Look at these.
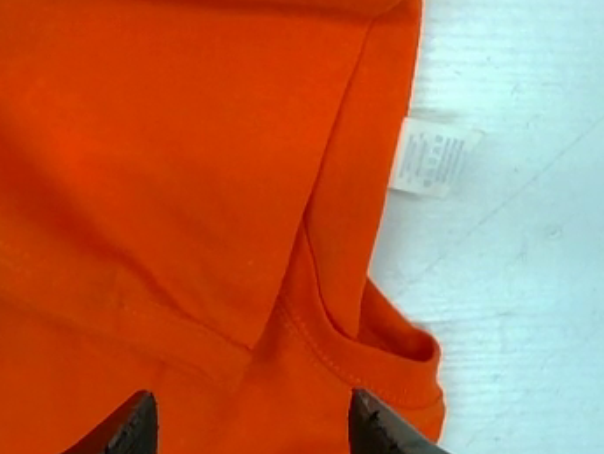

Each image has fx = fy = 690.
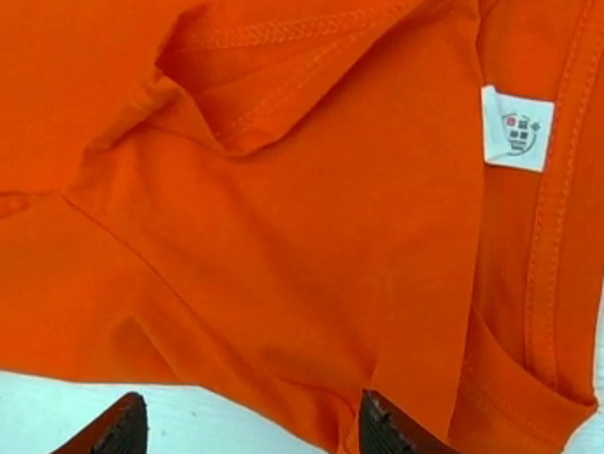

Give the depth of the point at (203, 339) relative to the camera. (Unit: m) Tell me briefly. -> 0.291 meters or so.
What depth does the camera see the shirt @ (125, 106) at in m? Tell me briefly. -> About 0.295 meters.
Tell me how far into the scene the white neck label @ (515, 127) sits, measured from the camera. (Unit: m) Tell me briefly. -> 0.265 meters from the camera.
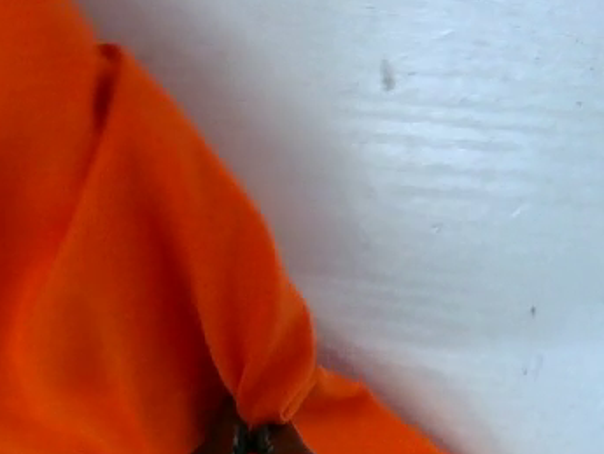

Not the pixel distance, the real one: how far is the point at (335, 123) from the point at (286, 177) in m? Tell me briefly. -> 0.014 meters or so.
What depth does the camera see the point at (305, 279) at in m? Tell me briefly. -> 0.148 meters.
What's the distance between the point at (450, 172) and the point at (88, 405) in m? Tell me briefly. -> It's about 0.089 meters.
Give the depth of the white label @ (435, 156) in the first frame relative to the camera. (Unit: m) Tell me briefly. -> Maybe 0.249 meters.
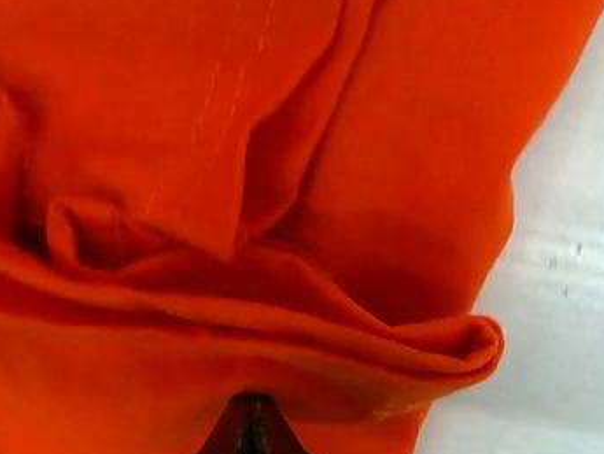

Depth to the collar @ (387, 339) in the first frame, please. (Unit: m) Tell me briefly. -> It's 0.267 meters away.
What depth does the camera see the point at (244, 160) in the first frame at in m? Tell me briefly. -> That's 0.256 meters.
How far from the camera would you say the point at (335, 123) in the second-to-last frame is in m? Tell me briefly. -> 0.131 meters, roughly.
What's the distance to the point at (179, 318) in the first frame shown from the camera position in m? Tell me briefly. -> Somewhere near 0.259 meters.
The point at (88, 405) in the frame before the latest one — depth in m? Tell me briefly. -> 0.142 meters or so.
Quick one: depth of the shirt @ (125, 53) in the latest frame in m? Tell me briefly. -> The depth is 0.130 meters.
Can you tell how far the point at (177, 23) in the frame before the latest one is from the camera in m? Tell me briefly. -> Roughly 0.121 meters from the viewpoint.
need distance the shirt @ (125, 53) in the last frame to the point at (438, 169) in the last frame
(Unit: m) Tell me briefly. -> My estimate is 0.061 meters.
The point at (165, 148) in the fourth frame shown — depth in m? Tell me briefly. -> That's 0.130 meters.
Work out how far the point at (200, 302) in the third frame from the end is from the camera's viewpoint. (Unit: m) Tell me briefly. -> Depth: 0.292 meters.
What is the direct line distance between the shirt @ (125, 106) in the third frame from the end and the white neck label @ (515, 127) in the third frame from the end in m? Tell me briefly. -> About 0.157 meters, straight-line.
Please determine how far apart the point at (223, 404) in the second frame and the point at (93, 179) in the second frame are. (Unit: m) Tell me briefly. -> Around 0.113 meters, point to point.
